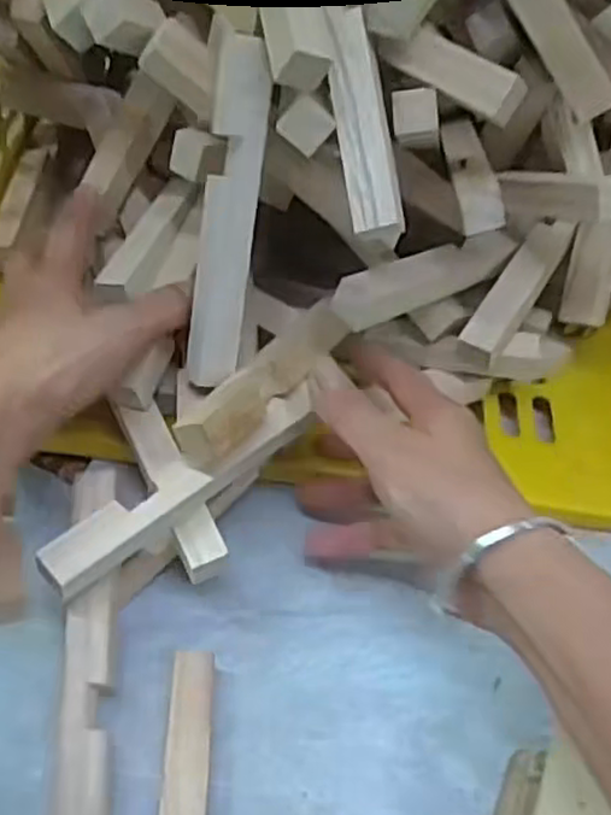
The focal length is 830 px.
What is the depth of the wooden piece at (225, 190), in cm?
36.7
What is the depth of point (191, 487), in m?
0.355
